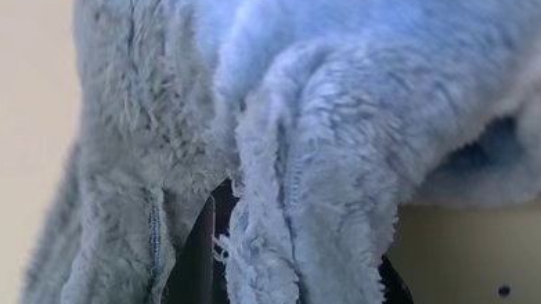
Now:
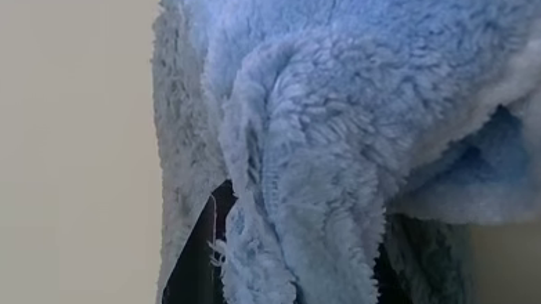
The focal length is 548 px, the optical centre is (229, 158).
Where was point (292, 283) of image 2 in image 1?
moved
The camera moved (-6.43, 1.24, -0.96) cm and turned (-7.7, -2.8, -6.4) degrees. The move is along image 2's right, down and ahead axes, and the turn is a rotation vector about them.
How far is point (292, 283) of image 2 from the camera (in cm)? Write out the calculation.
In image 1: it moved, so can't triangulate
Depth ~ 7.2 cm
